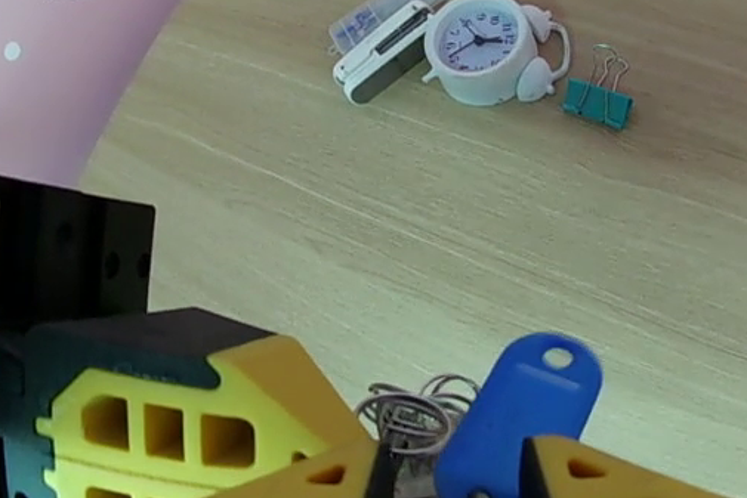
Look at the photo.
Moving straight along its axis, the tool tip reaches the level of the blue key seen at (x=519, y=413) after 1.5 cm.
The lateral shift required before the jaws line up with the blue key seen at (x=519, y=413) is 1.0 cm to the right.
